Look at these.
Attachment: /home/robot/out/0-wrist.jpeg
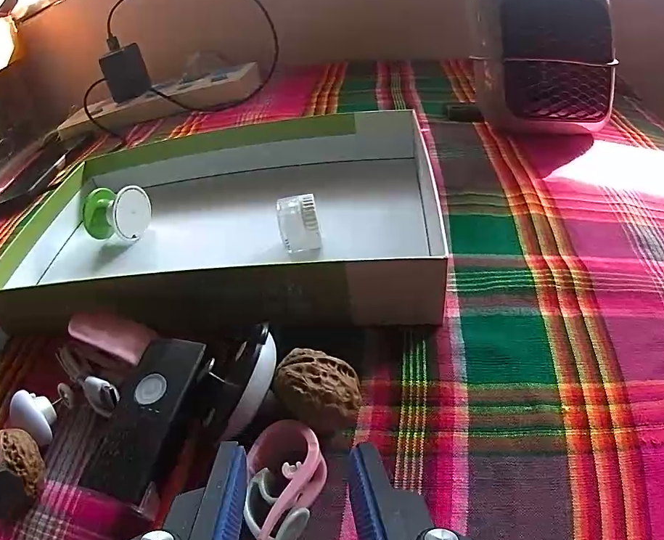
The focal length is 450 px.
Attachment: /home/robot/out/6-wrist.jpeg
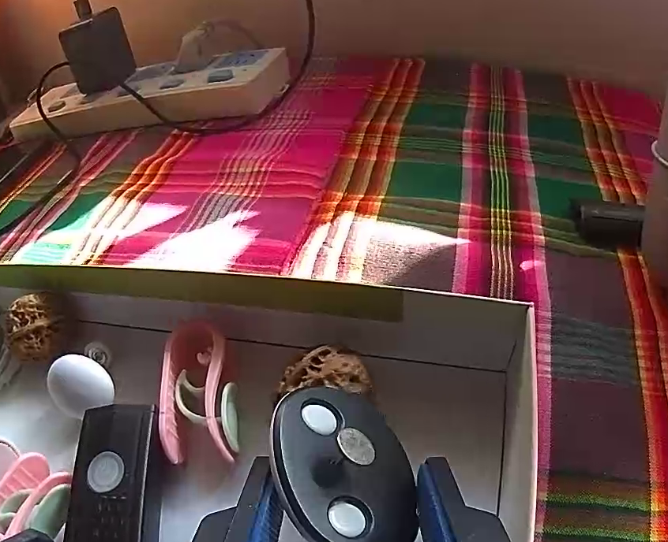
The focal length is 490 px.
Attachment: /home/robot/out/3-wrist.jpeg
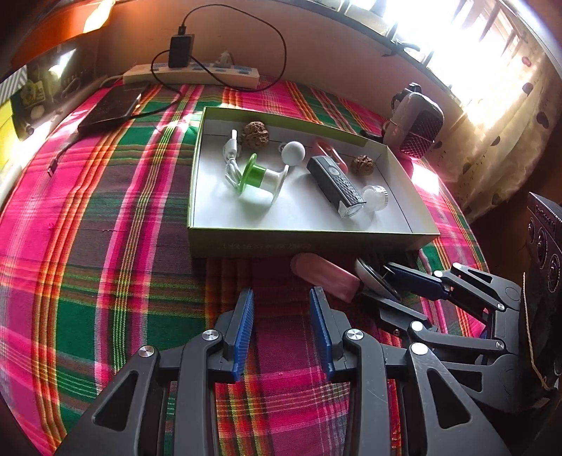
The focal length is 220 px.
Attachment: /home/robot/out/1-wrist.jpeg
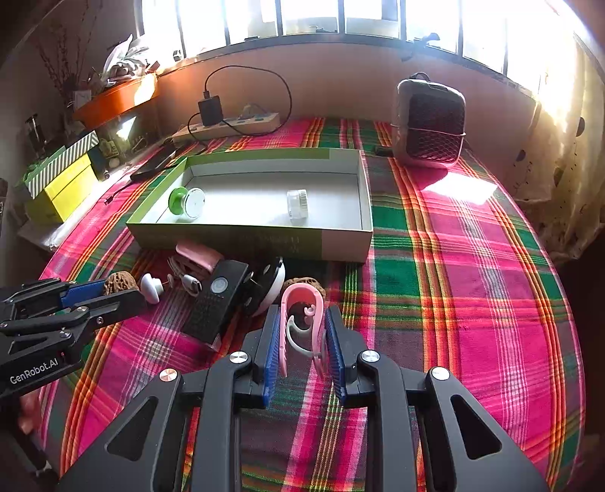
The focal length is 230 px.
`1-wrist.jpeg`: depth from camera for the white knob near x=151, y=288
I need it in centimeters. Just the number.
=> 15.5
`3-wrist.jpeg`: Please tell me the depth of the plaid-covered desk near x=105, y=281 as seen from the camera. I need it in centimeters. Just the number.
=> 10.6
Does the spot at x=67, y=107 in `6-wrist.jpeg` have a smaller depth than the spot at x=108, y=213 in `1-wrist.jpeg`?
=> No.
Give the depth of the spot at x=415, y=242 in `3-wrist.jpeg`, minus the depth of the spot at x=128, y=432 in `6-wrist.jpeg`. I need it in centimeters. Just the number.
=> 5.8
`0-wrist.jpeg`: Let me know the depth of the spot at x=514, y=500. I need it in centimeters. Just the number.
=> 12.0
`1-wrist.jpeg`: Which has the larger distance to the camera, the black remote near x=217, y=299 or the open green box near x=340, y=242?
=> open green box
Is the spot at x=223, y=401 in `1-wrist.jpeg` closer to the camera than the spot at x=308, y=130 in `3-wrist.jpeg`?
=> Yes.
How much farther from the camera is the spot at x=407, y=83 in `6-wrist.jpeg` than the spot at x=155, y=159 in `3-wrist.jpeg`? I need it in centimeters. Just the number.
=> 16.7
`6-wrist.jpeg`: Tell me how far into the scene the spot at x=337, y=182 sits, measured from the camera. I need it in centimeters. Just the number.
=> 24.8
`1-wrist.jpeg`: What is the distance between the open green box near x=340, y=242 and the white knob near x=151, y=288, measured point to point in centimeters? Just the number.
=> 15.3
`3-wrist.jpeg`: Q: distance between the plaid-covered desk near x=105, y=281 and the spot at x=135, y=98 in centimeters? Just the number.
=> 25.5
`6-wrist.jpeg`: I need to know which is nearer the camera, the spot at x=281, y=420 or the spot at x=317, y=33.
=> spot at x=281, y=420
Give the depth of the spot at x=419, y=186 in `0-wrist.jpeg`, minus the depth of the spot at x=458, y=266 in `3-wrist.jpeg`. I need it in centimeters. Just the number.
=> 12.2
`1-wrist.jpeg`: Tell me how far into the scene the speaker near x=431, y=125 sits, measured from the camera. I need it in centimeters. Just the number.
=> 24.6
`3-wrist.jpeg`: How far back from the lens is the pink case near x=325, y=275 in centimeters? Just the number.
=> 14.2
